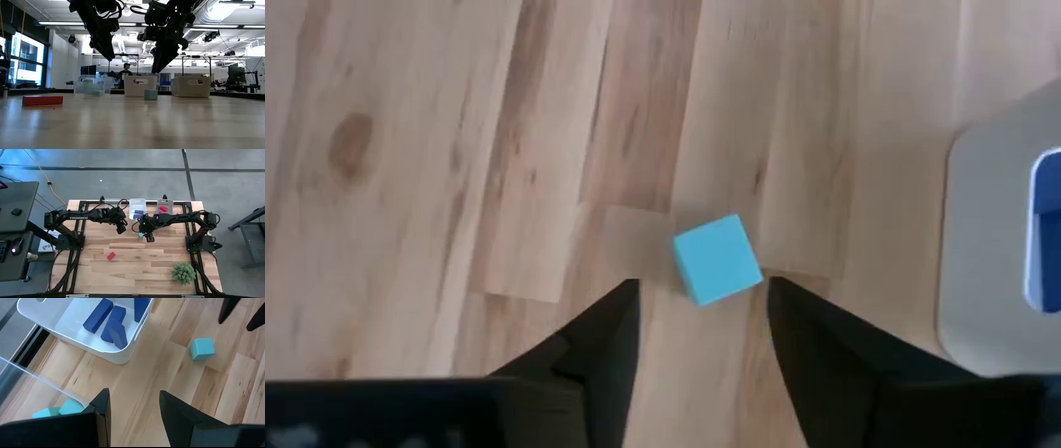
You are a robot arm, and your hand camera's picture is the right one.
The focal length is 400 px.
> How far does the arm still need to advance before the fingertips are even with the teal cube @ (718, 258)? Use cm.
approximately 5.4 centimetres
